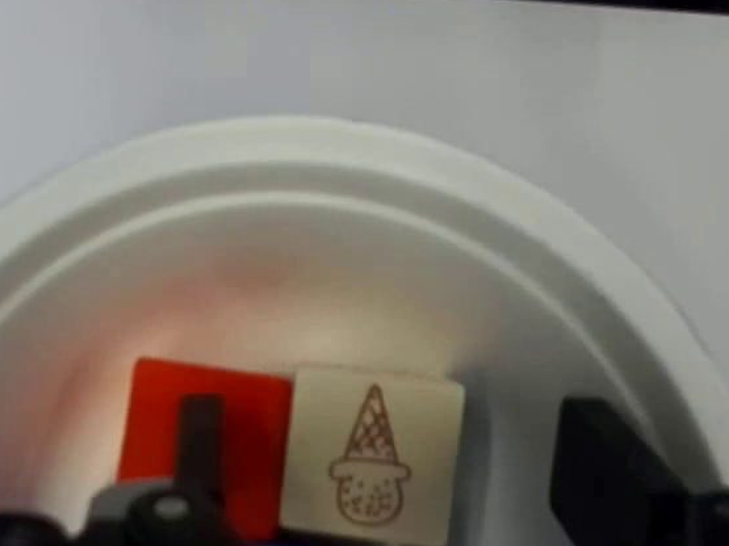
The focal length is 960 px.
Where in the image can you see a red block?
(252,418)

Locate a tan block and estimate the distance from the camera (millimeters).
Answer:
(372, 460), 184 millimeters

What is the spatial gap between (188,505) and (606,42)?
0.164m

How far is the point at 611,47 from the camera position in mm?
238

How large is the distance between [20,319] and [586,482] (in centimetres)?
10.1

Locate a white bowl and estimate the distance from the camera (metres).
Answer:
(285,137), 0.172 metres

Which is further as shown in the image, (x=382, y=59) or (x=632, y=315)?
(x=382, y=59)

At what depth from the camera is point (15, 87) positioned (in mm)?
222

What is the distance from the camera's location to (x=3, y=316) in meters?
0.166

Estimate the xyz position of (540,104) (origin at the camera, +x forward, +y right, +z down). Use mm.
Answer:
(234, 39, -38)

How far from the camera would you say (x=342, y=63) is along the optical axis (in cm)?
23.1

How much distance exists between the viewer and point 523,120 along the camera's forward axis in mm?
233

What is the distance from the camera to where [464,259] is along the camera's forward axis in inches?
7.00

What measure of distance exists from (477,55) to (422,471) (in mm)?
102

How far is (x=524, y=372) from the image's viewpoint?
0.184 meters

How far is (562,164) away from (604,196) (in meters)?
0.012

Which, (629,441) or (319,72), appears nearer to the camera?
(629,441)

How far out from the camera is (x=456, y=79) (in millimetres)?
233

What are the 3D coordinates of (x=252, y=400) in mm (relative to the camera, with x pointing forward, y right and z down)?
(182, -21, 24)

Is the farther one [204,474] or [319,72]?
[319,72]
